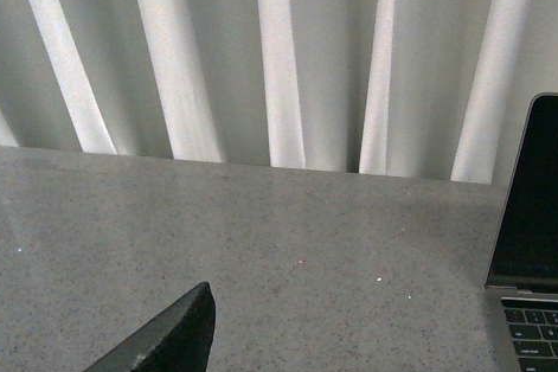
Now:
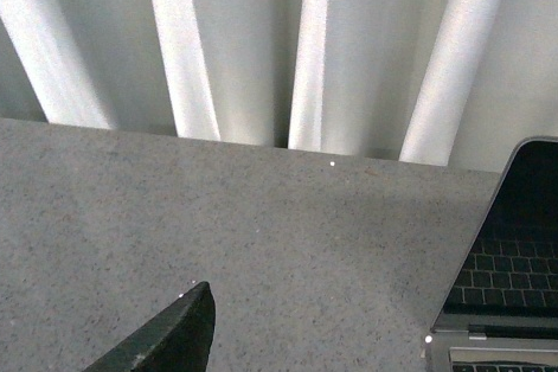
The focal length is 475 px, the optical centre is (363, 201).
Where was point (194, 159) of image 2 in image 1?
[286, 180]
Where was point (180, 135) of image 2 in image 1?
[274, 165]
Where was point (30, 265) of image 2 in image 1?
[172, 245]
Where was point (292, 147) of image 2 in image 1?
[362, 171]
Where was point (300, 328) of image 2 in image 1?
[378, 286]
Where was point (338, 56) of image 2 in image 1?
[399, 90]
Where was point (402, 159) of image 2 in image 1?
[452, 178]
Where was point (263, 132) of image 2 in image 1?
[339, 159]
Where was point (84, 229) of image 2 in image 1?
[208, 223]
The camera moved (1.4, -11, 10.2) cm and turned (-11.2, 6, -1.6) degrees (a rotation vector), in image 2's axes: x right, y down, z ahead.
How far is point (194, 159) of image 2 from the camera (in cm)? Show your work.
Match in image 1: (286, 180)
Lens distortion: small
Without the rotation = (286, 180) rotated by (11.2, -6, 1.6) degrees = (233, 80)
Parallax in y = 80 - 159 = -79 px
Pixels from centre = 80 - 201 = -121 px
Depth = (focal length × move down - pixels from centre × move ahead) / parallax = (475 × (-11) - (-121) × 10.2) / (-79) = (-5225 - (-1234.2)) / (-79) = -3990.8 / (-79) = 50.5 cm
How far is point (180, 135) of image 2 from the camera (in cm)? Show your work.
Match in image 1: (274, 165)
Lens distortion: small
Without the rotation = (274, 165) rotated by (11.2, -6, 1.6) degrees = (219, 63)
Parallax in y = 63 - 135 = -72 px
Pixels from centre = 63 - 201 = -138 px
Depth = (focal length × move down - pixels from centre × move ahead) / parallax = (475 × (-11) - (-138) × 10.2) / (-72) = (-5225 - (-1407.6)) / (-72) = -3817.4 / (-72) = 53.0 cm
